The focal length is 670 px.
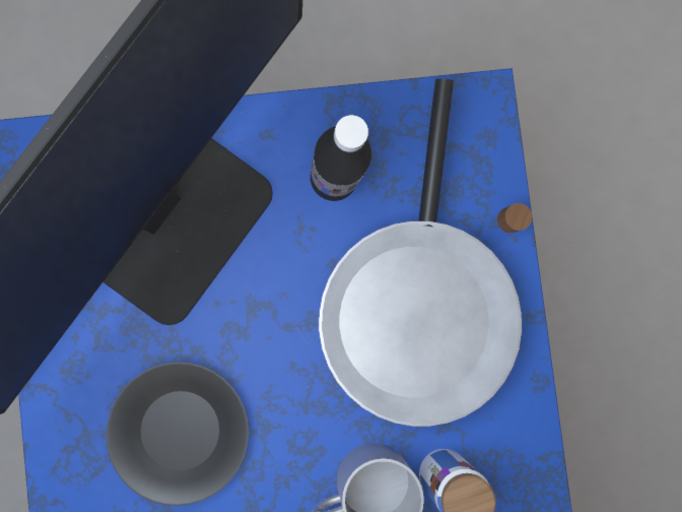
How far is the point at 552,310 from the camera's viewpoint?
5.481 feet

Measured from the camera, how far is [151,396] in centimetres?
80.1

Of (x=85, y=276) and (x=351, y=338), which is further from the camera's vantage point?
(x=351, y=338)

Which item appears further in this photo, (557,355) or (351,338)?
(557,355)

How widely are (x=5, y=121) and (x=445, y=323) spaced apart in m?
0.597

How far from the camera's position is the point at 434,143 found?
2.602 ft

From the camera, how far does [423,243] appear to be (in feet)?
2.739

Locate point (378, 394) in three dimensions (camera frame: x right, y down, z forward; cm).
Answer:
(4.5, 16.7, 81.4)

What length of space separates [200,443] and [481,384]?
1.133 ft

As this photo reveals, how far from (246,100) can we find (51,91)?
3.228 feet

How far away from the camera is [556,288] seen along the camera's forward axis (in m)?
1.675

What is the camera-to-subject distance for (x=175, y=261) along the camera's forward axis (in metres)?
0.810

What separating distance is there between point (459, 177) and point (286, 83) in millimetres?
907

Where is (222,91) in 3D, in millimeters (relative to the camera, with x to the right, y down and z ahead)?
(-114, -157, 642)

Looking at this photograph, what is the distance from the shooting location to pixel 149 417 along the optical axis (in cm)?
80.2

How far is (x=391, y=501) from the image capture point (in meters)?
0.819

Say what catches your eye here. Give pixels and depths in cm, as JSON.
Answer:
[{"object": "jar", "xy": [455, 484], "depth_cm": 70.7}, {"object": "plate", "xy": [177, 434], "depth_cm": 80.3}, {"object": "cylinder", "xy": [515, 217], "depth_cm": 82.5}, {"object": "bottle", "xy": [340, 158], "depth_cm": 66.2}]

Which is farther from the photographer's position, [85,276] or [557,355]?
[557,355]
